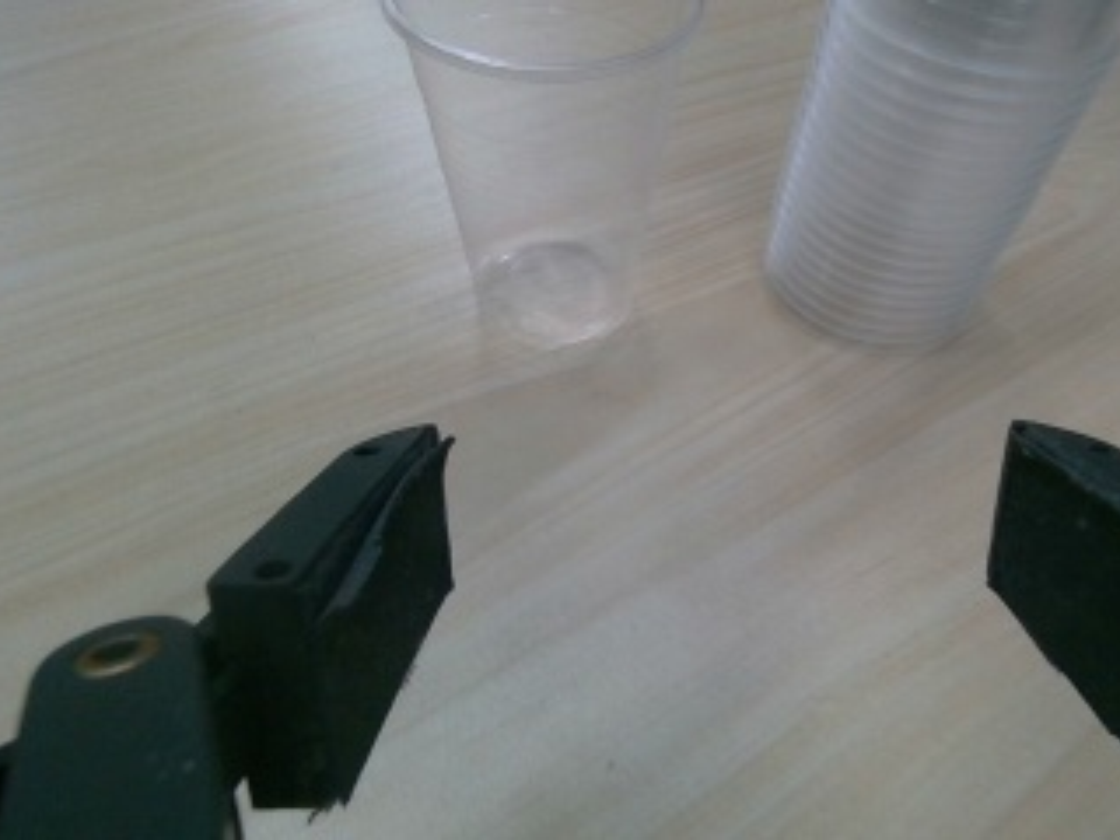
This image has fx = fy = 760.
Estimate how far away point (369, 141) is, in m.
0.278
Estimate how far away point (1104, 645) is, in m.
0.079
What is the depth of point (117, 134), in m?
0.268
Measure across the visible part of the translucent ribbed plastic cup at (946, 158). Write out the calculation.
Physical size ≈ 6.5 cm
Opposite edges: (798, 117), (1037, 184)
Size in the image = √((1037 - 798)² + (184 - 117)²) = 248 px
